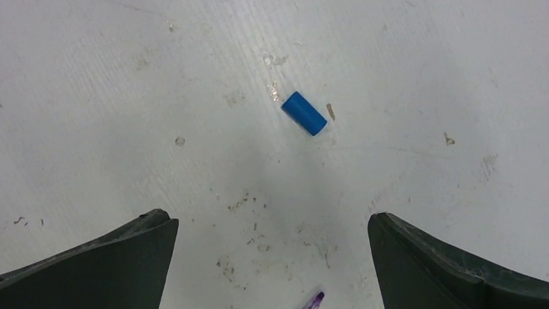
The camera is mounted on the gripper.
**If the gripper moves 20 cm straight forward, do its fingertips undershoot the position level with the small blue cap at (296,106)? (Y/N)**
N.

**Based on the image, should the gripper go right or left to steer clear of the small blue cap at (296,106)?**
left

